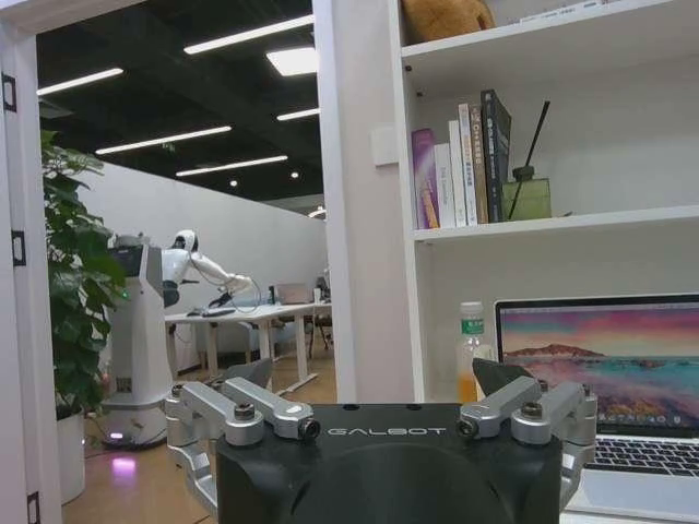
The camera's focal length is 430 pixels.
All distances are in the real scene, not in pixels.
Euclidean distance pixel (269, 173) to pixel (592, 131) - 6.34 metres
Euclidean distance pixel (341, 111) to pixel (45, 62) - 5.81 metres
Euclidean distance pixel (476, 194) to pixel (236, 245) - 4.83 metres
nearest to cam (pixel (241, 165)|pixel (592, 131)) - pixel (592, 131)
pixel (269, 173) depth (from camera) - 6.87 metres
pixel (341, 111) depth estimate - 1.10 metres
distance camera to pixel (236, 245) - 5.35 metres
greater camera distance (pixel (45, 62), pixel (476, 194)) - pixel (45, 62)
